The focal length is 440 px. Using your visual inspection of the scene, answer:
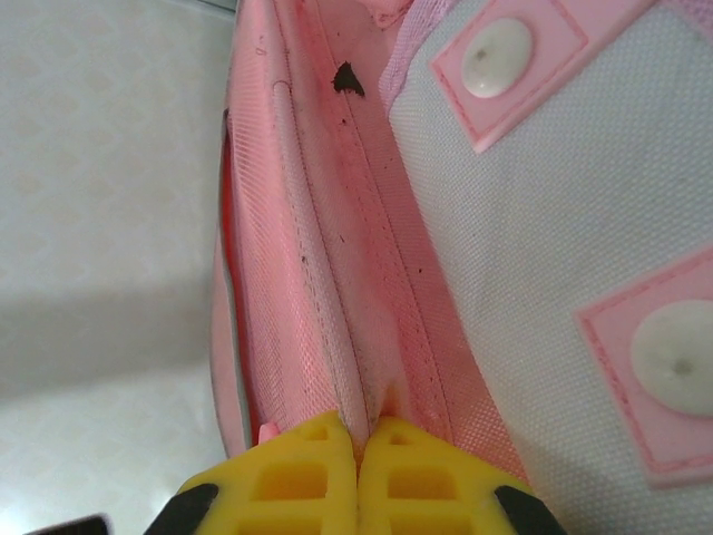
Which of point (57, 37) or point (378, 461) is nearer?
point (378, 461)

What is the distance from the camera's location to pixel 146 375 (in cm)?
58.3

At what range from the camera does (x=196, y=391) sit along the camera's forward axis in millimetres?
624

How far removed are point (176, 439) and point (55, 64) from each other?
49.9cm

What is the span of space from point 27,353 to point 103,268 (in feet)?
0.414

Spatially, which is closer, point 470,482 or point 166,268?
point 470,482

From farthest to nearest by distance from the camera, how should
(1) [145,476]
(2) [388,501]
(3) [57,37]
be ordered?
1. (1) [145,476]
2. (3) [57,37]
3. (2) [388,501]

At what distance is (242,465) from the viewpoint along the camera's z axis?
69 mm

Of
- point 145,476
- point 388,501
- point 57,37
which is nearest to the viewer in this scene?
point 388,501

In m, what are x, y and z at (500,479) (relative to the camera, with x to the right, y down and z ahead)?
(0.022, 0.031, 0.065)

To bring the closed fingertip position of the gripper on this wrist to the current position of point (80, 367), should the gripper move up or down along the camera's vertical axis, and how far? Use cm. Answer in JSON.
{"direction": "down", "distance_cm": 8.3}

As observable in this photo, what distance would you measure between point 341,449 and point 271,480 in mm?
12

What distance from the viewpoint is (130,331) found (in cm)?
56.9

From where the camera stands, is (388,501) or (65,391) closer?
(388,501)

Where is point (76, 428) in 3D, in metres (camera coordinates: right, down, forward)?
(-0.347, 0.195, 0.538)

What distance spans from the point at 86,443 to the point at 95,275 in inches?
8.29

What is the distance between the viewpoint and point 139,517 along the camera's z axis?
589mm

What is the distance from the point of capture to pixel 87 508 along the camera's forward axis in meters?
0.551

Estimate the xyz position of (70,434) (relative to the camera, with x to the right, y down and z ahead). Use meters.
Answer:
(-0.352, 0.201, 0.535)

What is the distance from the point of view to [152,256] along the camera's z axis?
22.83 inches

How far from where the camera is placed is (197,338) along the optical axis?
2.037 feet

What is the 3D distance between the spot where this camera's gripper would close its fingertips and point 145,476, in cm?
62.3

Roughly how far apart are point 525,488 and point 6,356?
0.606m

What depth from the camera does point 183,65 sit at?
0.589 metres

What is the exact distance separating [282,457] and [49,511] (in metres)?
0.637

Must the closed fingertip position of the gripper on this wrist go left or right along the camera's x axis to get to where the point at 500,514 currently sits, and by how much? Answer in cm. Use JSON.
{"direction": "right", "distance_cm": 1.8}

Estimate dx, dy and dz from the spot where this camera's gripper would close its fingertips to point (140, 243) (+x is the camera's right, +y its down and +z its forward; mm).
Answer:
(-282, -72, 478)
